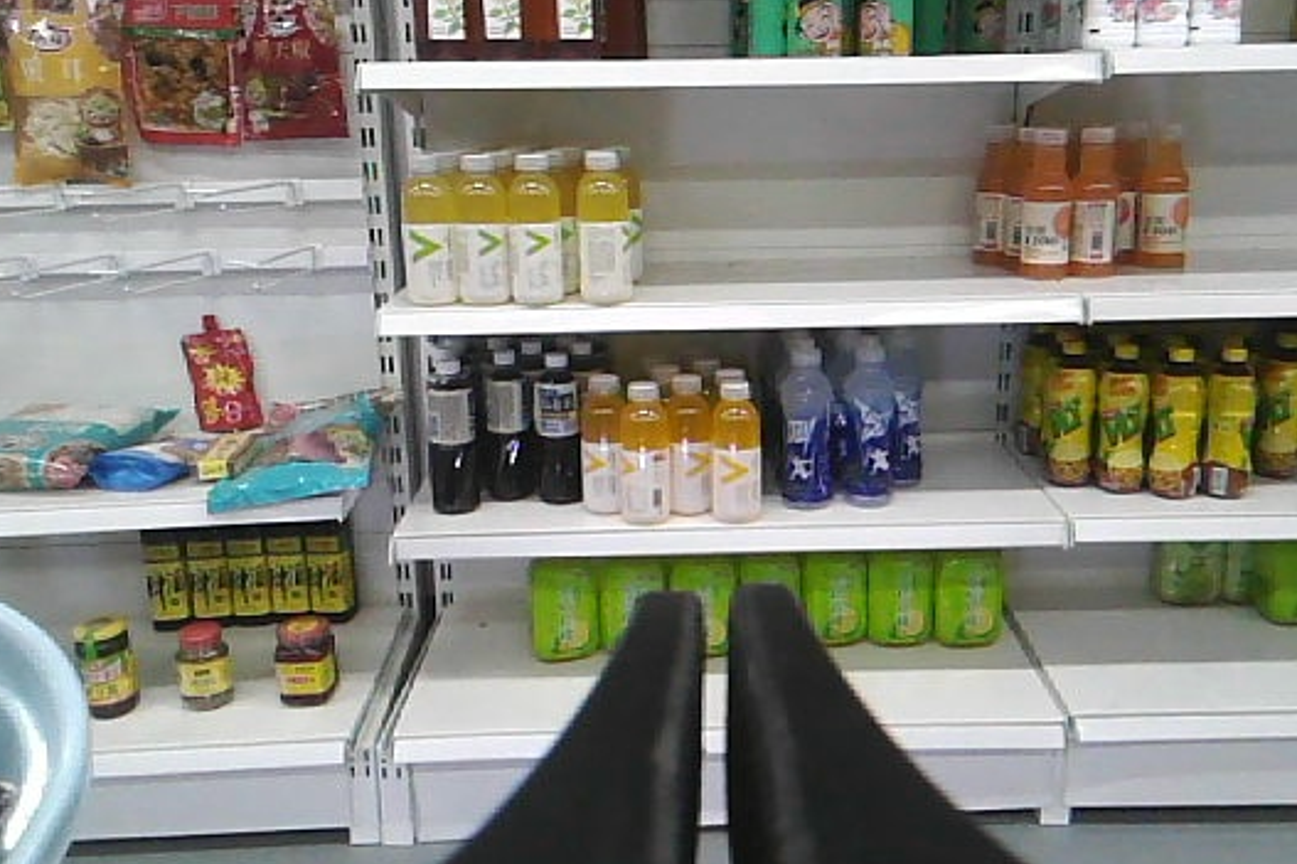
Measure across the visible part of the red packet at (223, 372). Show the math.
Real size ≈ 8.6 cm
Edges: (192, 379), (252, 367)
Size in pixels = √((252 − 192)² + (379 − 367)²) = 61 px
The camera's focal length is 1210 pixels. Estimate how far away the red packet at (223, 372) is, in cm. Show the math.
Distance = focal length × real size / size in pixels = 1210 × 8.6 / 61 = 170.6 cm
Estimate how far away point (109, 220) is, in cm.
176.5
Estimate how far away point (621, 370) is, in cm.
172.6
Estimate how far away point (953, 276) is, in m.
1.675
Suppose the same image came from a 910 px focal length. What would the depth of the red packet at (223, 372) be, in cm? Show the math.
Distance = focal length × real size / size in pixels = 910 × 8.6 / 61 = 128.3 cm
